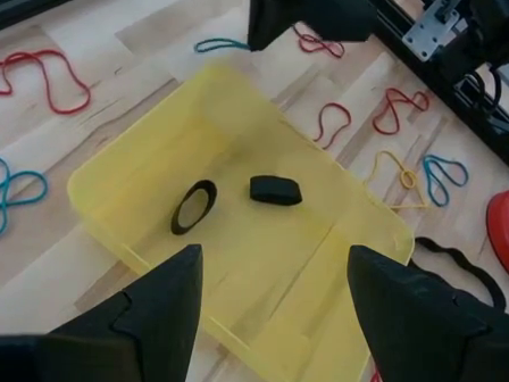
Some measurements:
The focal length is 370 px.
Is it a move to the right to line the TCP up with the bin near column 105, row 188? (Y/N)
N

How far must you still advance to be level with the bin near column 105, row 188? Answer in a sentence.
The gripper's remaining advance to be level with the bin near column 105, row 188 is 8.0 inches.

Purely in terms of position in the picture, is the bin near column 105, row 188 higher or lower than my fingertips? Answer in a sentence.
The bin near column 105, row 188 is higher in the picture.

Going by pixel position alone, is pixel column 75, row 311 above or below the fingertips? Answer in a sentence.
Pixel column 75, row 311 appears below the fingertips in the image.

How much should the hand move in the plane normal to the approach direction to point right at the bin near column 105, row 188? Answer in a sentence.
In the gripper frame, pointing the fingers straight at the bin near column 105, row 188 calls for a shift of 5.1 inches left and 1.8 inches down.

